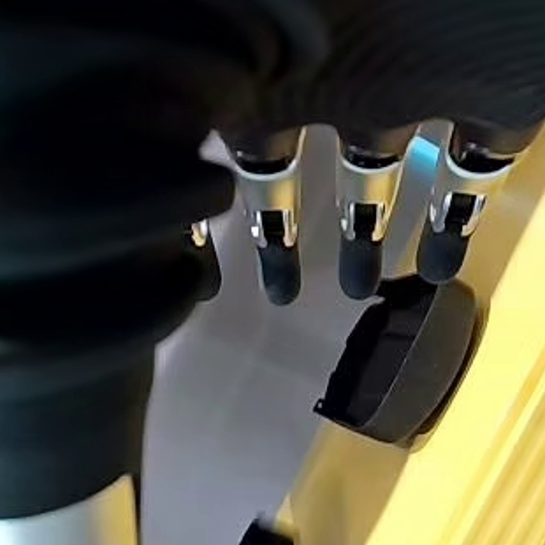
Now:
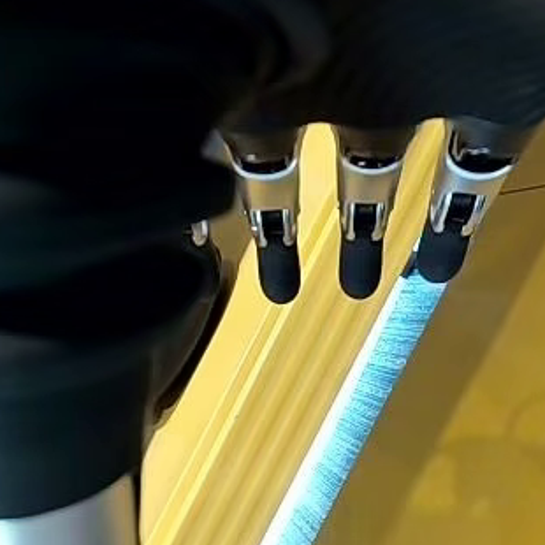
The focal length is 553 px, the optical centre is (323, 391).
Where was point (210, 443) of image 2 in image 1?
[482, 476]
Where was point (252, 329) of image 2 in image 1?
[521, 367]
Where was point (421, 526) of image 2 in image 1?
out of view
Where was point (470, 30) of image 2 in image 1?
on the gripper
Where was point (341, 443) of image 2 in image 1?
out of view
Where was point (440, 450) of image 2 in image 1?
out of view
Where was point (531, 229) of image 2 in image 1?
out of view
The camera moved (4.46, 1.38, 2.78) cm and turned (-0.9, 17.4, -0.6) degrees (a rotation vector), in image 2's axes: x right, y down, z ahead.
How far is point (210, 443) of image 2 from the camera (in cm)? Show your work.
Match in image 1: (482, 476)
Lens distortion: small
Without the rotation = (482, 476) rotated by (0.9, -17.4, 0.6) degrees = (309, 465)
Disparity in x = 309 - 210 = 99 px
Pixels from centre = 309 - 323 = -14 px
Depth = (focal length * move right - pixels from centre * move ahead) / disparity = (553 * 4.46 - (-14) * 2.78) / 99 = (2466.38 - (-38.92)) / 99 = 2505.3 / 99 = 25.3 cm
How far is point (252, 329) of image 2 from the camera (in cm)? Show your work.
Match in image 1: (521, 367)
Lens distortion: small
Without the rotation = (521, 367) rotated by (0.9, -17.4, 0.6) degrees = (346, 361)
Disparity in x = 346 - 252 = 94 px
Pixels from centre = 346 - 323 = 23 px
Depth = (focal length * move right - pixels from centre * move ahead) / disparity = (553 * 4.46 - 23 * 2.78) / 94 = (2466.38 - 63.94) / 94 = 2402.44 / 94 = 25.6 cm
